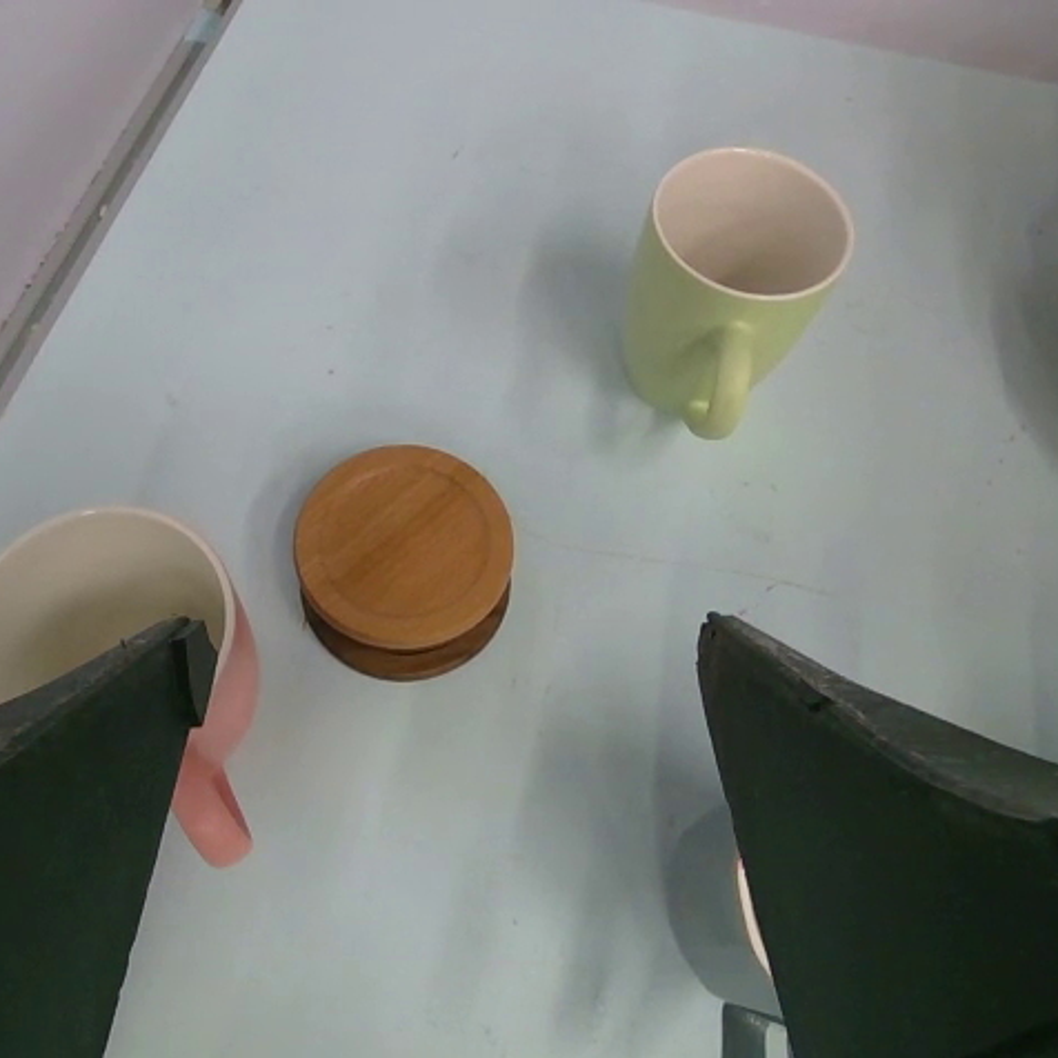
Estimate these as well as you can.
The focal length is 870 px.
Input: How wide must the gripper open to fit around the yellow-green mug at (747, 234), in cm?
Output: 7.5 centimeters
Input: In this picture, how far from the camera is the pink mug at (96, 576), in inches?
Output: 11.6 inches
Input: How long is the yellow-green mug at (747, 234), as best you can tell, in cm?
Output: 11.6 centimeters
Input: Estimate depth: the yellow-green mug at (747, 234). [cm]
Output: 38.1 centimeters
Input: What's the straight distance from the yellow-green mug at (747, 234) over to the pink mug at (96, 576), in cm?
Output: 30.3 centimeters
